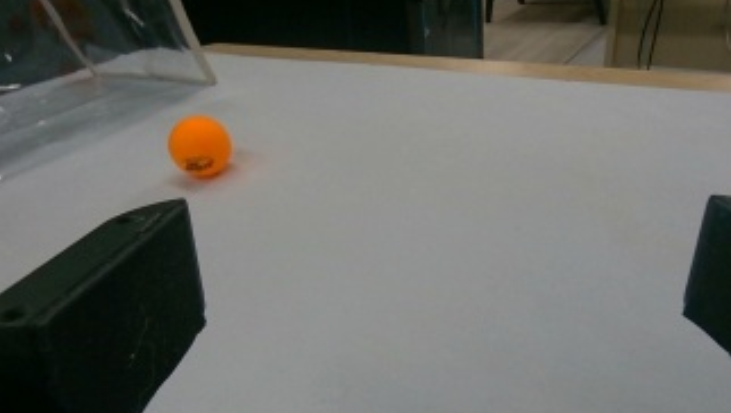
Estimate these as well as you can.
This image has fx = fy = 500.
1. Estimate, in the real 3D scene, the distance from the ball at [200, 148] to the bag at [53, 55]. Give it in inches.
13in
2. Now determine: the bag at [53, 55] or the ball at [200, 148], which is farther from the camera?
the bag
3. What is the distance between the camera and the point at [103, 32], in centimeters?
57cm
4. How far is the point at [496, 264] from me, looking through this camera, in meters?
0.23m
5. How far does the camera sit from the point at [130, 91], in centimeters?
57cm
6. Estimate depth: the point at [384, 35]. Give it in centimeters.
150cm
